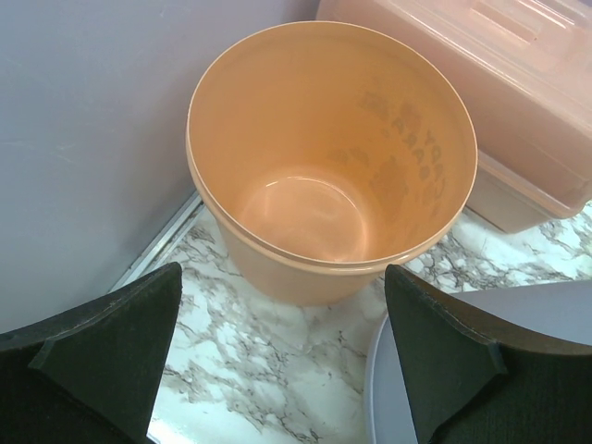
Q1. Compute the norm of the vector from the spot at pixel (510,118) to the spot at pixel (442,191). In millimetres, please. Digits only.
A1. 163

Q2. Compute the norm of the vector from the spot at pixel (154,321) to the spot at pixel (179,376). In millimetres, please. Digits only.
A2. 359

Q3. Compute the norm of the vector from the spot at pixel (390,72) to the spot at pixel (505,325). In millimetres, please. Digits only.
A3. 327

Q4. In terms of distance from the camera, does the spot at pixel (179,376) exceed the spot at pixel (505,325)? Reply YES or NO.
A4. YES

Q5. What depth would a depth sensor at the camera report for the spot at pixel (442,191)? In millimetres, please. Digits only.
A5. 332

